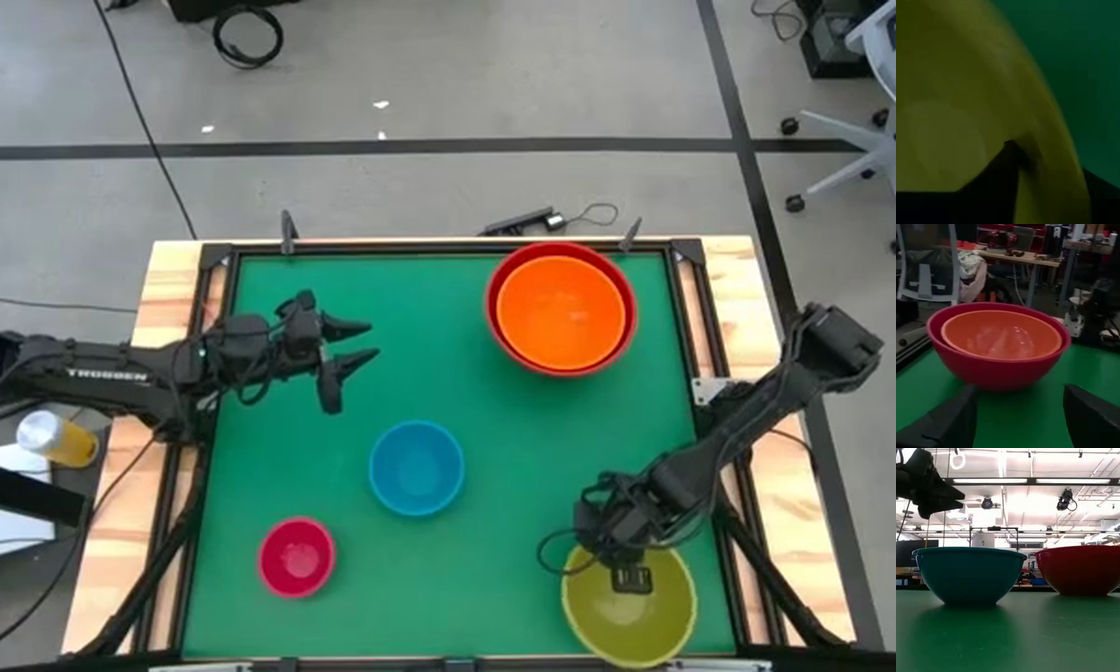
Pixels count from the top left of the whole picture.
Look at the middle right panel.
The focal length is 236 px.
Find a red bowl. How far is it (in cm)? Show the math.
Pixel: (988, 371)
Endpoints: (931, 339), (1061, 353)
Size in the image = √((1061 − 931)² + (353 − 339)²) = 131 px
Actual size ≈ 20.1 cm
Depth = focal length × actual size / size in the image = 236 × 20.1 / 131 = 36.2 cm
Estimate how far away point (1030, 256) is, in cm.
260.5
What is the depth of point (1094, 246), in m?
2.25
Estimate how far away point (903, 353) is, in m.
0.49
